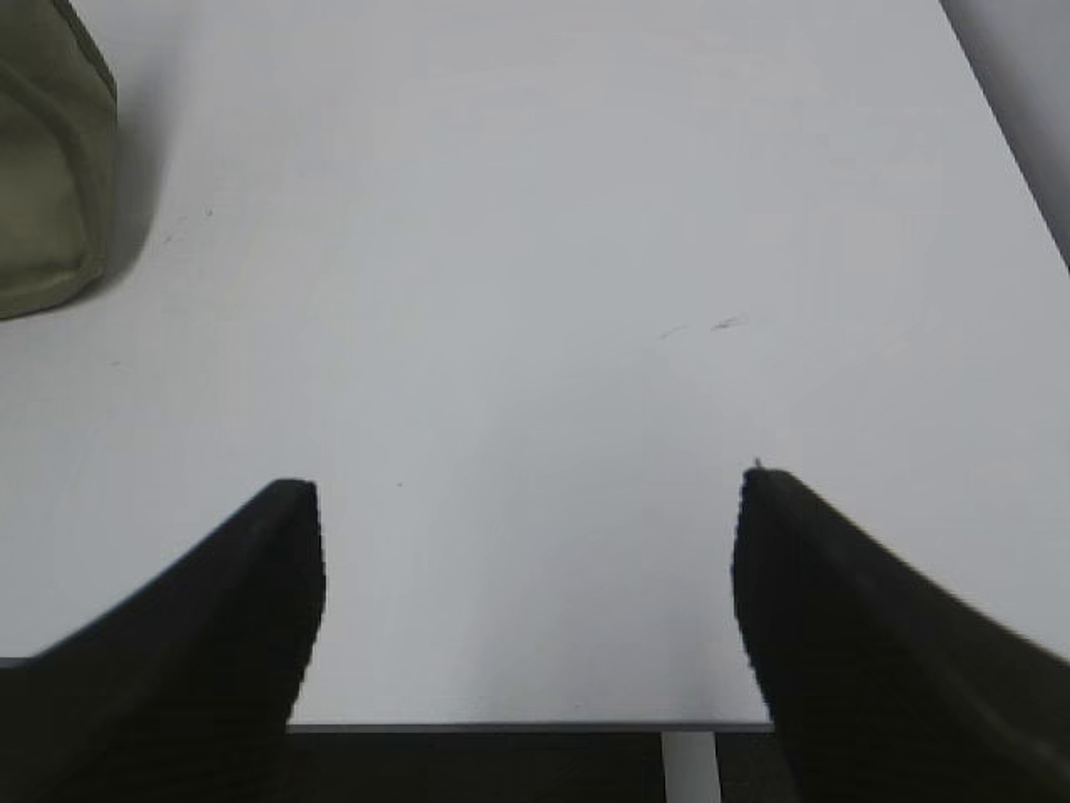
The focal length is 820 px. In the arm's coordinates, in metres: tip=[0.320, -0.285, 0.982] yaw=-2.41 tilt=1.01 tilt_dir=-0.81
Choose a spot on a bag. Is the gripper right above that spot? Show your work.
Bag: pixel (57, 84)
Spot straight below the gripper: (545, 763)
Gap right in the image ≈ -0.198 m
Gap up in the image ≈ 0.248 m
Image right, in the arm's axes = (cos(yaw), sin(yaw)) = (cos(-2.41), sin(-2.41)) = (-0.744, -0.668)
Image up, in the arm's axes = (-sin(yaw), cos(yaw)) = (0.668, -0.744)
Move = gap right × image right + gap up × image up = -0.198 × (-0.744, -0.668) + 0.248 × (0.668, -0.744) = (0.313, -0.052) m
New position = tip + move = (0.320, -0.285) + (0.313, -0.052) = (0.633, -0.337) m
Length of the move = √(0.313² + (-0.052)²) = 0.317 m
Lined up (within 0.02 m)? 0.317 ≥ 0.02, so no
